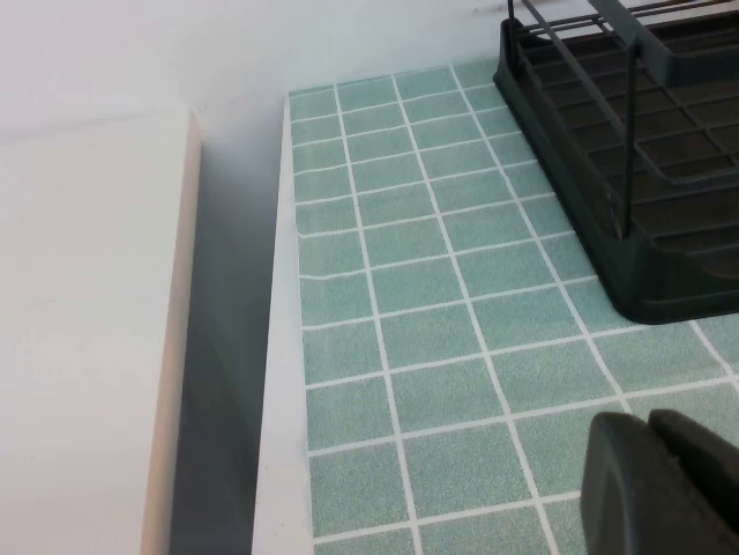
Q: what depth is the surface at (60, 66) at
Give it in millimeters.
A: 586 millimeters.
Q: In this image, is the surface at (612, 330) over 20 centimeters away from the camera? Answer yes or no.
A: Yes.
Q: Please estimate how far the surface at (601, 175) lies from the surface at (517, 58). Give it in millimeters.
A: 185 millimeters.
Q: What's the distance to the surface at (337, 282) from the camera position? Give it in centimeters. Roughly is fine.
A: 40 centimeters.
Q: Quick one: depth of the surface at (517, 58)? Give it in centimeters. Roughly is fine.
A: 52 centimeters.
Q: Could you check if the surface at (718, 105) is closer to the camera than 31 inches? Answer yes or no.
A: Yes.
